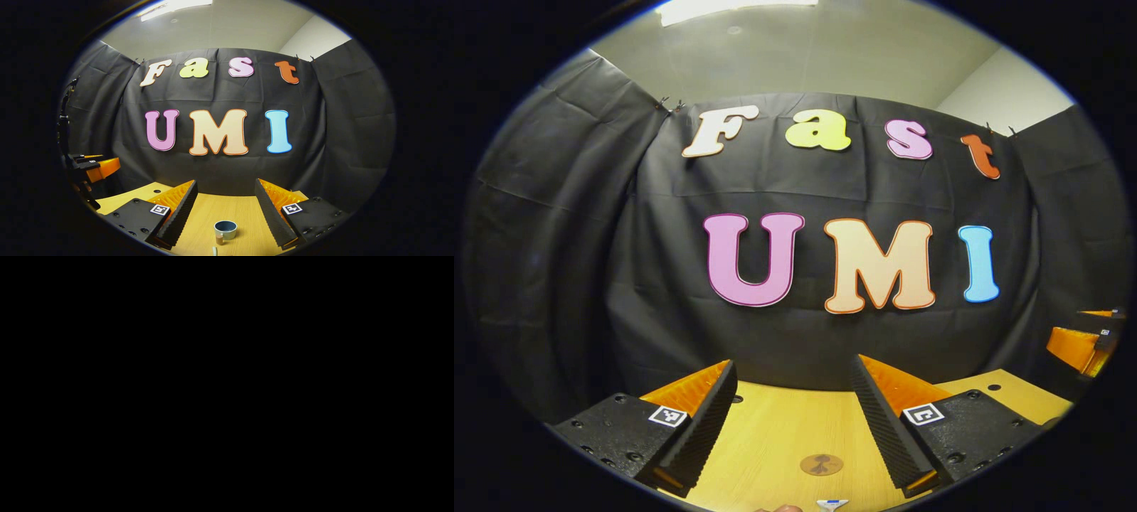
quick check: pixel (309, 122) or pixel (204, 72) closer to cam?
pixel (309, 122)
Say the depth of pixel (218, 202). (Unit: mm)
560 millimeters
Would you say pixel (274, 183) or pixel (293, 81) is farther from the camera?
pixel (293, 81)
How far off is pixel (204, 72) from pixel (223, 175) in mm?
851 millimeters
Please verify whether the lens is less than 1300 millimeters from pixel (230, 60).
yes
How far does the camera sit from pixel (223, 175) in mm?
652 millimeters
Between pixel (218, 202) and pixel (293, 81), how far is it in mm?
1154 millimeters
